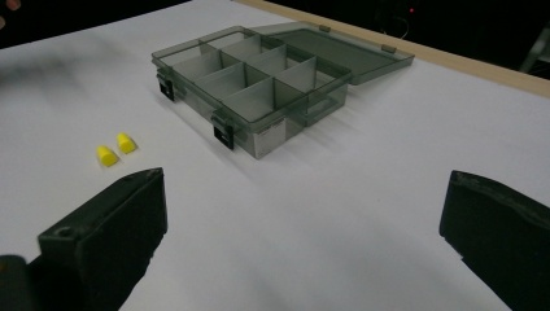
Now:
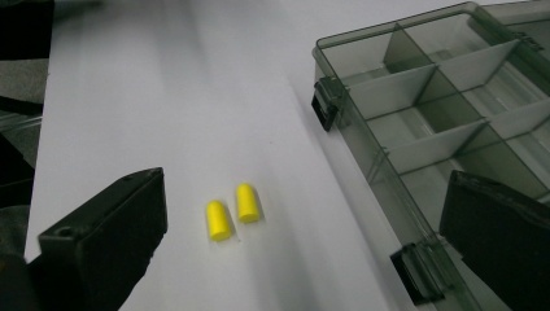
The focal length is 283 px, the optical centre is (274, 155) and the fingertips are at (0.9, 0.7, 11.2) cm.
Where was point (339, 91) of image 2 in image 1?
[168, 70]
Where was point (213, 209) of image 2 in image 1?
[101, 149]
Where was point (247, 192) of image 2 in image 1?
[123, 136]
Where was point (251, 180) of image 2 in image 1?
[125, 131]
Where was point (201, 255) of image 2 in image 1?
[96, 175]
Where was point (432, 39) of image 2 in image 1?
[229, 48]
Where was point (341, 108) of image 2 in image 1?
[173, 80]
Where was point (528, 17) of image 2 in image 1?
[279, 31]
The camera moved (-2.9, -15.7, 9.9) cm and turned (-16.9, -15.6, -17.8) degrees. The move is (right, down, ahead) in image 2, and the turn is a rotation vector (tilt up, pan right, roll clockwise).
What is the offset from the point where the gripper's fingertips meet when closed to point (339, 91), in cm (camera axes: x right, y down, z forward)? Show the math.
Match in image 1: (168, 70)
Lens distortion: small
Without the rotation = (168, 70) rotated by (16.9, 15.6, 17.8) degrees = (286, -45)
Disparity in y = -45 - 91 = -136 px
Pixels from centre = -45 - 155 = -200 px
Depth = (focal length * move down - pixels from centre * move ahead) / disparity = (283 * (-15.7) - (-200) * 9.9) / (-136) = (-4443.1 - (-1980)) / (-136) = -2463.1 / (-136) = 18.1 cm
Right of the camera = (x - centre x) * depth / focal length = (339 - 274) * 18.1 / 283 = 4.2 cm
Down from the camera = (y - centre y) * depth / focal length = (91 - 155) * 18.1 / 283 = -4.1 cm
Offset = (right, down, depth) - fingertips = (4.2, -4.1, 18.1) - (0.9, 0.7, 11.2) = (3.3, -4.8, 6.9) cm
Between the fingers? no
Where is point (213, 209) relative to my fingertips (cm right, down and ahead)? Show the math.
Match in image 1: (101, 149)
Lens distortion: small
Without the rotation = (101, 149) rotated by (16.9, 15.6, 17.8) degrees = (207, 29)
Disparity in y = 29 - 209 = -180 px
Pixels from centre = 29 - 155 = -126 px
Depth = (focal length * move down - pixels from centre * move ahead) / disparity = (283 * (-15.7) - (-126) * 9.9) / (-180) = (-4443.1 - (-1247.4)) / (-180) = -3195.7 / (-180) = 17.8 cm
Right of the camera = (x - centre x) * depth / focal length = (213 - 274) * 17.8 / 283 = -3.8 cm
Down from the camera = (y - centre y) * depth / focal length = (209 - 155) * 17.8 / 283 = 3.4 cm
Offset = (right, down, depth) - fingertips = (-3.8, 3.4, 17.8) - (0.9, 0.7, 11.2) = (-4.7, 2.7, 6.6) cm
Between the fingers? no
